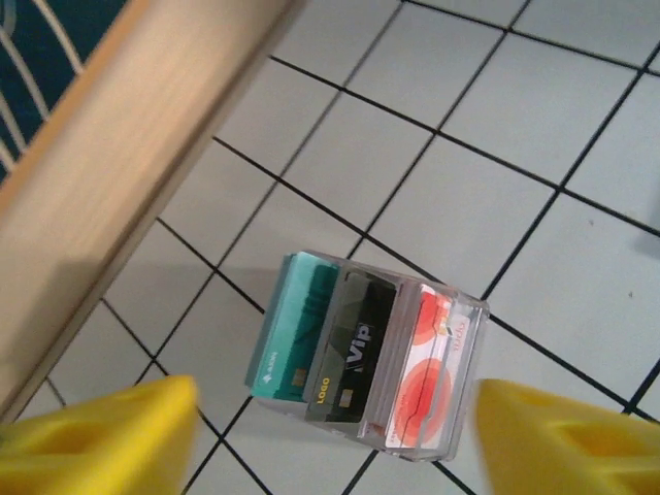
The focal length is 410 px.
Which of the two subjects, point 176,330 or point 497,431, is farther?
point 176,330

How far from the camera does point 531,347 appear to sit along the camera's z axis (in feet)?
0.857

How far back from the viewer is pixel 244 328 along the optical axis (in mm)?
342

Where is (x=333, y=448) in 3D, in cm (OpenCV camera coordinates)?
(0.4, 14.2, 29.1)

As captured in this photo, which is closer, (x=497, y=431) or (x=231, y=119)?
(x=497, y=431)

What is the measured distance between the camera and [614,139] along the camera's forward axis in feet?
0.898

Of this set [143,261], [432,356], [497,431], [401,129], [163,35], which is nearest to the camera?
[497,431]

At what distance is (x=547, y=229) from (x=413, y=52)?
7.46 inches

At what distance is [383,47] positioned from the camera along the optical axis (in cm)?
36.2

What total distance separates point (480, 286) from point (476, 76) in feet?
0.552

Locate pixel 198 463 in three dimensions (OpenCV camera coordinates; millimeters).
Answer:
(-105, 173, 327)

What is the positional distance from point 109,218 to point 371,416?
335mm

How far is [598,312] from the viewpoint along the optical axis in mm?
252

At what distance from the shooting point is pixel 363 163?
1.117ft

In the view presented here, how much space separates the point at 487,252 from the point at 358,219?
10.1cm

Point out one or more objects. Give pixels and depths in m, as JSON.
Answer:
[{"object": "credit cards", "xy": [351, 356], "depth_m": 0.246}]

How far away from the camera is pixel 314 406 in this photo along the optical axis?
0.783 ft

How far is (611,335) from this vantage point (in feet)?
0.809
